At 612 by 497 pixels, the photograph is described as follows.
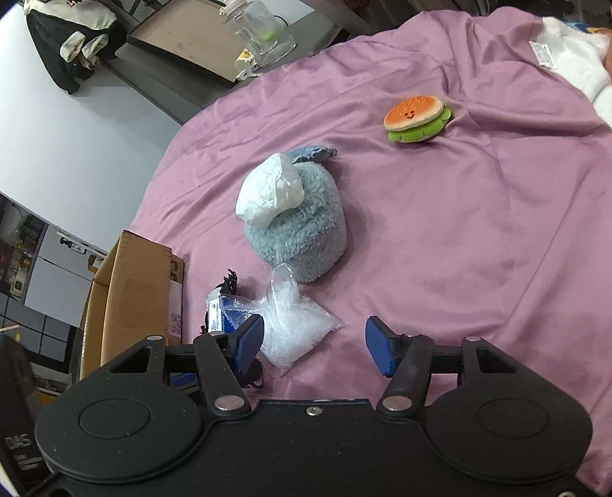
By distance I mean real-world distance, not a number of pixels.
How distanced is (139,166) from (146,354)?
5.513 feet

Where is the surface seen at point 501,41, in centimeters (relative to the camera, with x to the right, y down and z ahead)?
(20.2, -22.8, 19.3)

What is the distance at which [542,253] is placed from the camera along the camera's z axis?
136 millimetres

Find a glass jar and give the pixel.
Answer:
(263,31)

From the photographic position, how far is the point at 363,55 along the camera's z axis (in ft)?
1.042

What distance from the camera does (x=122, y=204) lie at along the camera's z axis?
130.5 cm

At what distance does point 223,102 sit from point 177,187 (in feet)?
0.702

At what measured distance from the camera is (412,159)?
0.745 feet

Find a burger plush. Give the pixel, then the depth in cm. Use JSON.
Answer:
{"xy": [417, 119], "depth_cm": 20.7}

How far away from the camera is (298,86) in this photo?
0.366 m

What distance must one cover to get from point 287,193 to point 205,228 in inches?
8.66

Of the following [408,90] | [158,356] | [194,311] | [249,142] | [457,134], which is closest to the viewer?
[158,356]

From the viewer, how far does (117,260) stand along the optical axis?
0.875 ft

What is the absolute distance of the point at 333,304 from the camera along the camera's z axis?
0.706ft

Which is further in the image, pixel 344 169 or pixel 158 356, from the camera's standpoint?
pixel 344 169

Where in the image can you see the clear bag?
(294,325)

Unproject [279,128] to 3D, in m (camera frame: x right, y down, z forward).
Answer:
(-0.047, -0.167, 0.357)

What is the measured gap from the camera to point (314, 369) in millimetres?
200

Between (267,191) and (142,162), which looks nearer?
(267,191)

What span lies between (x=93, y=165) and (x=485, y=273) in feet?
5.550
